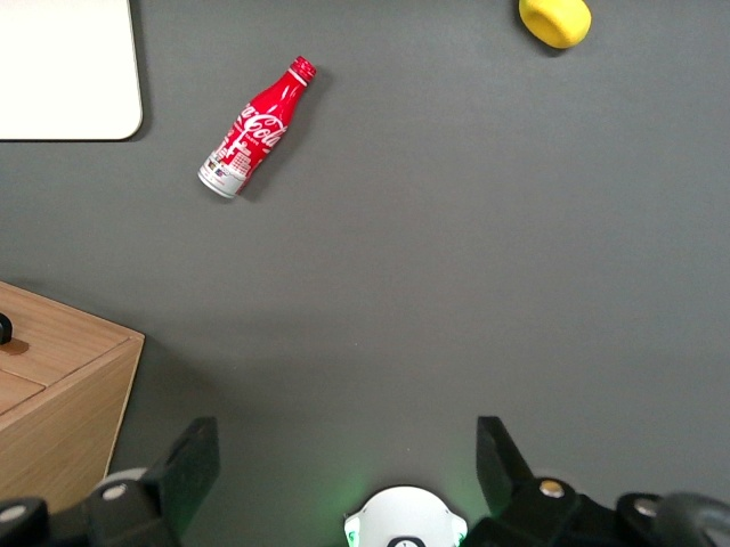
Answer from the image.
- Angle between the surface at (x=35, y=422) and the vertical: 1°
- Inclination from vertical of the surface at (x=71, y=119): 89°
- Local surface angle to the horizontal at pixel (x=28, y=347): 88°
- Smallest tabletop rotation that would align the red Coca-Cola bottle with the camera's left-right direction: 48°
